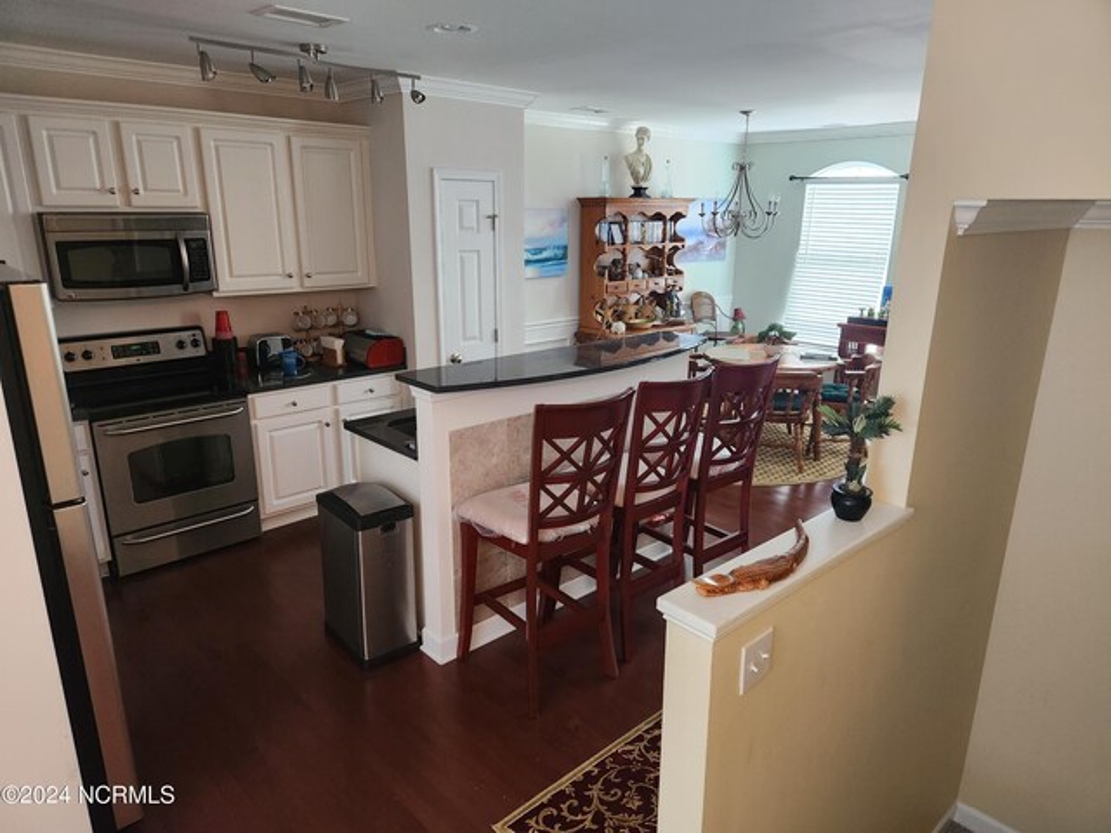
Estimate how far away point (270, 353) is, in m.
4.328
